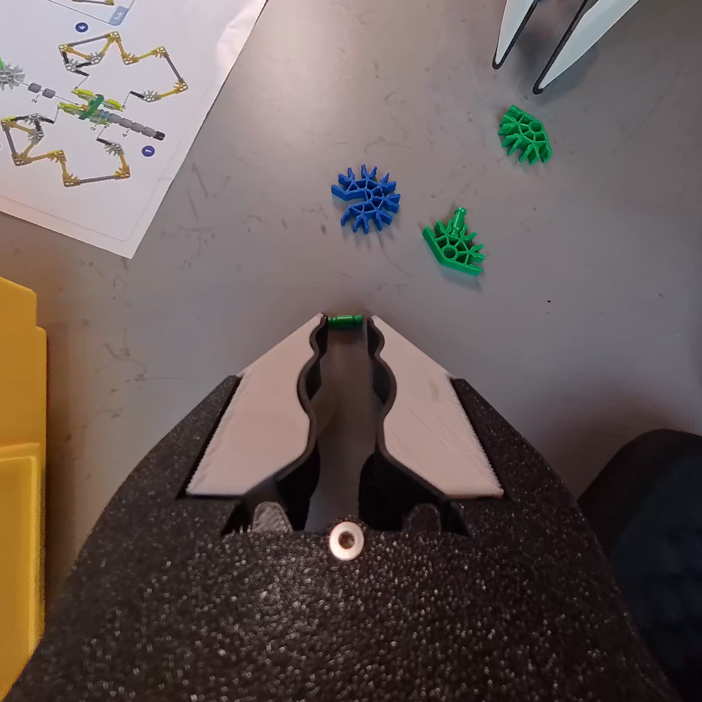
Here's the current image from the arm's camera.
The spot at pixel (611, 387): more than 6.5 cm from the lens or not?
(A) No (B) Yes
(B) Yes
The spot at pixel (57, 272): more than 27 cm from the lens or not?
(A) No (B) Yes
(A) No
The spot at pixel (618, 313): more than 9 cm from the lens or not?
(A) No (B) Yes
(B) Yes
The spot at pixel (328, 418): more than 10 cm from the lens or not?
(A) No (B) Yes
(B) Yes
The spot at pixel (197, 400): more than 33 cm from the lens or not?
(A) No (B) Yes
(A) No
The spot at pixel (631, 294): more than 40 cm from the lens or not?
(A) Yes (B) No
(B) No
